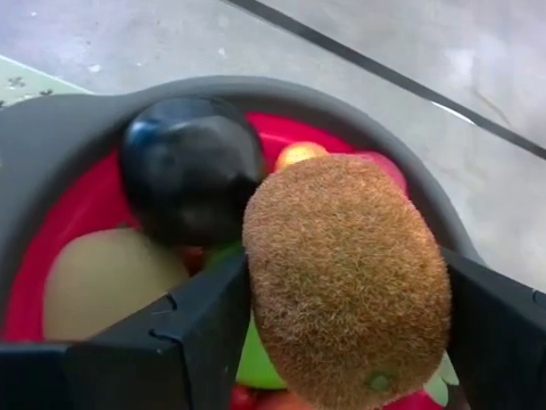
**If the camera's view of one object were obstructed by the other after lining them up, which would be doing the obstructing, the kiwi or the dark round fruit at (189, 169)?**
the kiwi

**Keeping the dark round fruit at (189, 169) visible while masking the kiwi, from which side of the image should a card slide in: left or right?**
right

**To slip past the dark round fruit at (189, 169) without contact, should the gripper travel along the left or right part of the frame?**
right

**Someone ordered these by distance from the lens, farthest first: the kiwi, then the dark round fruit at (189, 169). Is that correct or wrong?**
wrong

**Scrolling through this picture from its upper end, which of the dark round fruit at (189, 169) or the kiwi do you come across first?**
the dark round fruit

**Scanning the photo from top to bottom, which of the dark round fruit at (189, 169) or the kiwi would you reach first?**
the dark round fruit

